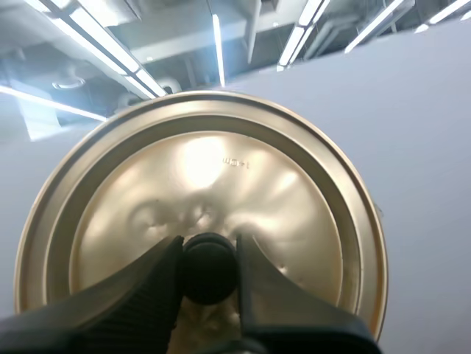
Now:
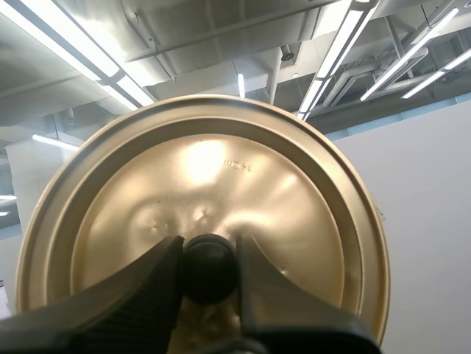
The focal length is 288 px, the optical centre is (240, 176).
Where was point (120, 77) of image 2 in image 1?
[73, 8]
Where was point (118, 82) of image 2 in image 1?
[72, 16]
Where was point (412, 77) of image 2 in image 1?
[395, 31]
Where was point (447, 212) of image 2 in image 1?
[443, 148]
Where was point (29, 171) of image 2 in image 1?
out of view
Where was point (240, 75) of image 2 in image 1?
[215, 20]
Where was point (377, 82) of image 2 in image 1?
[360, 34]
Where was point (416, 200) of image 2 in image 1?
[411, 133]
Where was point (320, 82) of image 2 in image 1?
[301, 30]
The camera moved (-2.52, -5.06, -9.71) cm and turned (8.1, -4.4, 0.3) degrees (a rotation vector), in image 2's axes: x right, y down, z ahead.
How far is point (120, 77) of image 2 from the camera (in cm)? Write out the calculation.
Same point in image 1: (73, 8)
Lens distortion: small
Without the rotation = (73, 8) rotated by (-8.1, 4.4, -0.3) degrees = (110, 65)
Shift in y = 65 - 77 = -12 px
Pixels from centre = 65 - 176 = -111 px
Depth = (focal length × move down - pixels from centre × move ahead) / shift = (288 × (-5.06) - (-111) × (-9.71)) / (-12) = (-1457.28 - 1077.81) / (-12) = -2535.09 / (-12) = 211.3 cm
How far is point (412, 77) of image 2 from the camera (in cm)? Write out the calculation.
Same point in image 1: (395, 31)
Lens distortion: small
Without the rotation = (395, 31) rotated by (-8.1, 4.4, -0.3) degrees = (414, 73)
Shift in y = 73 - 77 = -4 px, too small to triangulate
Estimated depth ≈ 495.7 cm
